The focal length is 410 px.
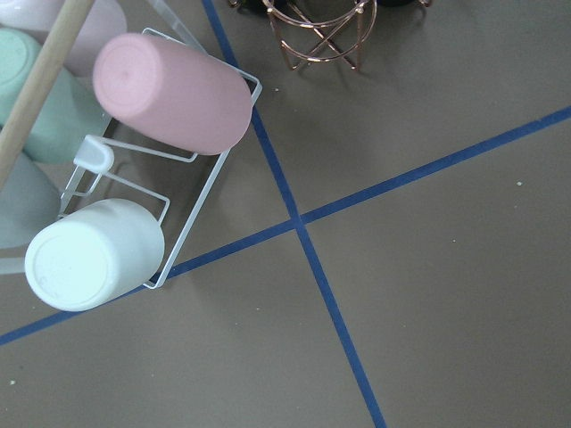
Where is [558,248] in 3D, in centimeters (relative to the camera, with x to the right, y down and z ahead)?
(24.1, 2.9, 36.5)

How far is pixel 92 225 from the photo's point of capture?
0.261 metres

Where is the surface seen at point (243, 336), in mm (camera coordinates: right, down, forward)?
(-41, 118, 403)

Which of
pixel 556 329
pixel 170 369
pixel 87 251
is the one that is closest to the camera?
pixel 87 251

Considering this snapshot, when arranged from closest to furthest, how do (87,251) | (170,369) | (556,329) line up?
(87,251), (556,329), (170,369)

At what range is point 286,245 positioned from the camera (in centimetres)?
39.9

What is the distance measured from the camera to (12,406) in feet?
1.432

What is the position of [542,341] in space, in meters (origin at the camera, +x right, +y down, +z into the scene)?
(0.227, 0.111, 0.365)

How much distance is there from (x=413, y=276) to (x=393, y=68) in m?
0.196

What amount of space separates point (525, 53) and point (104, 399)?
52.5 cm

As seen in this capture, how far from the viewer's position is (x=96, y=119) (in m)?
0.346

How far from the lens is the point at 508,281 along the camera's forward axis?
1.214ft

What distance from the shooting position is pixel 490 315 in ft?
1.218

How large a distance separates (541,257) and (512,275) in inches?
1.14

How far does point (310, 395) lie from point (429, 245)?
180 mm

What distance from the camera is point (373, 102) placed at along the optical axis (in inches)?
15.39

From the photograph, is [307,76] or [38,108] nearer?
[38,108]

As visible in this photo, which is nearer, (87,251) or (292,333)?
(87,251)

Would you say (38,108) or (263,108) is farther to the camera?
(263,108)

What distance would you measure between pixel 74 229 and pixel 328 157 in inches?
9.07

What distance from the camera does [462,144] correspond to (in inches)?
14.91

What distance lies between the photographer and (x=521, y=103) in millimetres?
372

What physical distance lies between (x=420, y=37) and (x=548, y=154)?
0.513 feet
